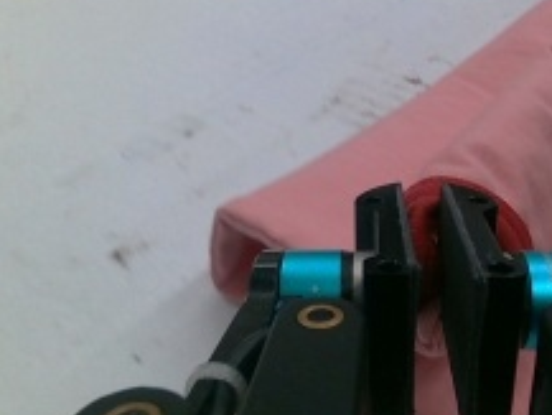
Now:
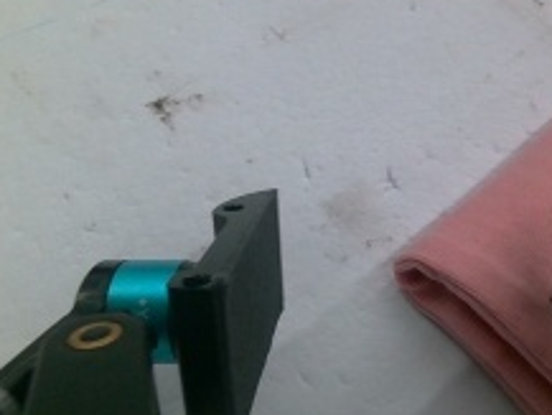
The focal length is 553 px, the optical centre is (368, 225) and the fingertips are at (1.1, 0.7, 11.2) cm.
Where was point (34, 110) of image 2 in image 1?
[29, 273]
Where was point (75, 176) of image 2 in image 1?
[61, 311]
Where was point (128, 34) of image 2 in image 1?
[90, 212]
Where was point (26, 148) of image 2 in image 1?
[26, 299]
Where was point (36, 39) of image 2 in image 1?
[26, 227]
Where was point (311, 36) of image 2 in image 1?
[221, 190]
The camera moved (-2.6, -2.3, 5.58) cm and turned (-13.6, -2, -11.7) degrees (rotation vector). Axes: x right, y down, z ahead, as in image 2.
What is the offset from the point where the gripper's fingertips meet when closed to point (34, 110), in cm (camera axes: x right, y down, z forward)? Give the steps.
In image 1: (29, 273)
Lens distortion: small
Without the rotation = (29, 273) rotated by (13.6, 2, 11.7) degrees = (59, 74)
Parallax in y = 74 − 110 = -36 px
Pixels from centre = 74 − 225 = -151 px
Depth = (focal length × move down − pixels from centre × move ahead) ÷ parallax = (553 × (-2.3) − (-151) × 5.58) ÷ (-36) = (-1271.9 − (-842.58)) ÷ (-36) = -429.32 ÷ (-36) = 11.9 cm
Right of the camera = (x − centre x) × depth ÷ focal length = (34 − 368) × 11.9 ÷ 553 = -7.2 cm
Down from the camera = (y − centre y) × depth ÷ focal length = (110 − 225) × 11.9 ÷ 553 = -2.5 cm
Offset = (right, down, depth) − fingertips = (-7.2, -2.5, 11.9) − (1.1, 0.7, 11.2) = (-8.3, -3.2, 0.7) cm
Would closing now pinch that exact spot? no
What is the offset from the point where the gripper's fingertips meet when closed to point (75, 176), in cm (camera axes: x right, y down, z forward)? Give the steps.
In image 1: (61, 311)
Lens distortion: small
Without the rotation = (61, 311) rotated by (13.6, 2, 11.7) degrees = (87, 118)
Parallax in y = 118 − 176 = -58 px
Pixels from centre = 118 − 225 = -107 px
Depth = (focal length × move down − pixels from centre × move ahead) ÷ parallax = (553 × (-2.3) − (-107) × 5.58) ÷ (-58) = (-1271.9 − (-597.06)) ÷ (-58) = -674.84 ÷ (-58) = 11.6 cm
Right of the camera = (x − centre x) × depth ÷ focal length = (75 − 368) × 11.6 ÷ 553 = -6.1 cm
Down from the camera = (y − centre y) × depth ÷ focal length = (176 − 225) × 11.6 ÷ 553 = -1.0 cm
Offset = (right, down, depth) − fingertips = (-6.1, -1.0, 11.6) − (1.1, 0.7, 11.2) = (-7.2, -1.7, 0.4) cm
Would closing now pinch that exact spot? no
